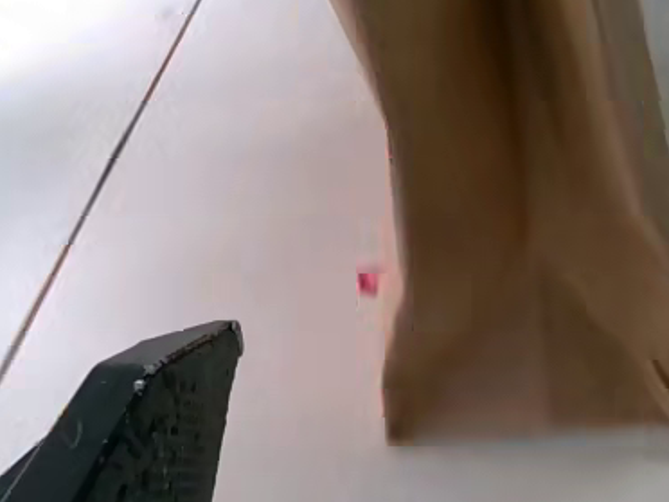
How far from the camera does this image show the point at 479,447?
205 mm

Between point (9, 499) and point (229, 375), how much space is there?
1.55 inches

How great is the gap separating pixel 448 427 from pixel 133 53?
0.29 m

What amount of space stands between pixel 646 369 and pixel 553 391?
28mm

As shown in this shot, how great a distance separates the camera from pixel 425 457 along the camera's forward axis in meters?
0.21

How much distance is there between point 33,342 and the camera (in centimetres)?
27.5

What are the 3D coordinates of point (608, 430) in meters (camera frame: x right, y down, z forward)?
(0.080, 0.053, 0.198)

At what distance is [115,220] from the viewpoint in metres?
0.31

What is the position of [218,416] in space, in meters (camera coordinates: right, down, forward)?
(-0.015, 0.022, 0.094)

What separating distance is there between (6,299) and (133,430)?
0.818 feet

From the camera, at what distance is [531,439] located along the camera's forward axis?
203 millimetres

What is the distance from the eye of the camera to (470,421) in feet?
0.69

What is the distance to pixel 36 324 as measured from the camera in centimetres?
28.1

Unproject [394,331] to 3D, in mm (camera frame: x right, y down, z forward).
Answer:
(17, 22, 196)

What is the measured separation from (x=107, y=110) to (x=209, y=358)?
0.31 meters

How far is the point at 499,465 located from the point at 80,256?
19.1cm

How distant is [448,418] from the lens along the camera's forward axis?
21.3 centimetres

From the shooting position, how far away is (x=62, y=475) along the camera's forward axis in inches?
2.49
